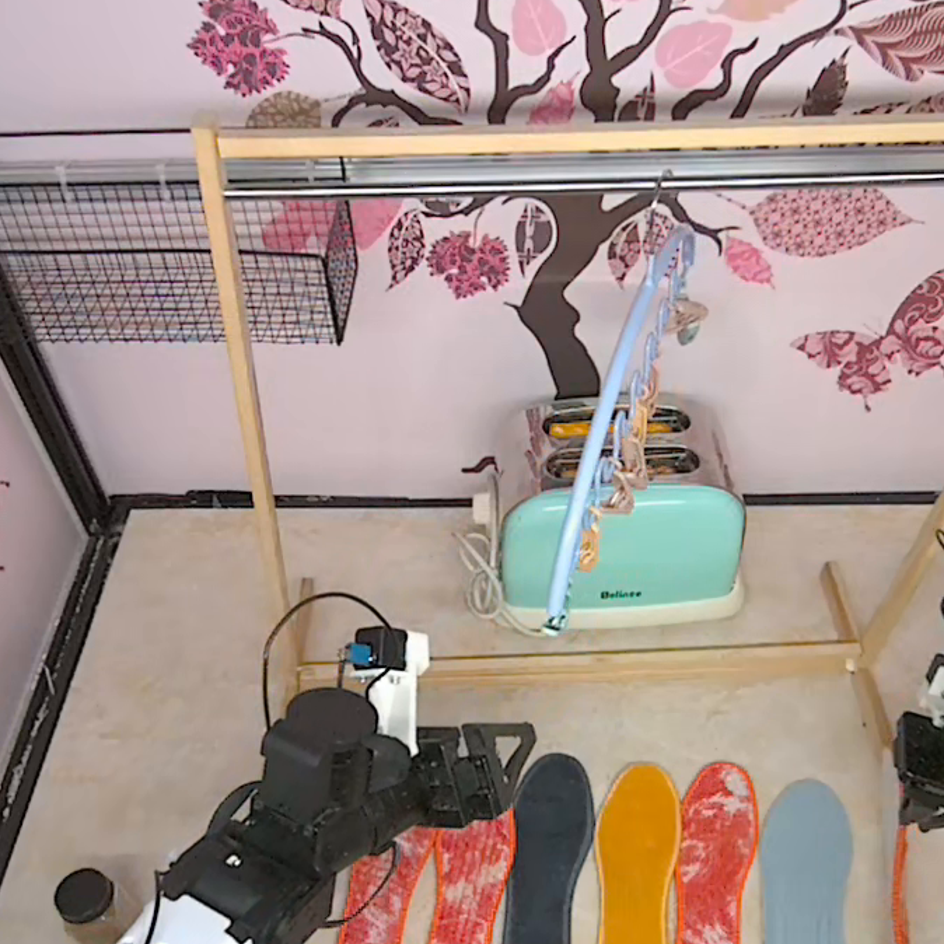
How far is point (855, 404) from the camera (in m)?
1.190
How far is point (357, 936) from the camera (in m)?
0.893
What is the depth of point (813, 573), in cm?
117.1
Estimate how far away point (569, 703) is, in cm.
106.5
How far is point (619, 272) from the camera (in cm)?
105.9
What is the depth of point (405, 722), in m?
0.714
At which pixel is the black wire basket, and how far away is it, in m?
(88, 285), 1.076 m
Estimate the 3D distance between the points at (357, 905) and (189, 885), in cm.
35.6
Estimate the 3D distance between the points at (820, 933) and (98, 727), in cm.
73.4
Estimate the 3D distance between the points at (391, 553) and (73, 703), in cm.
38.3
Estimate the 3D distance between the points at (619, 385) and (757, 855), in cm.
50.0
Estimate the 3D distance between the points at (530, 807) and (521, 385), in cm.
44.4
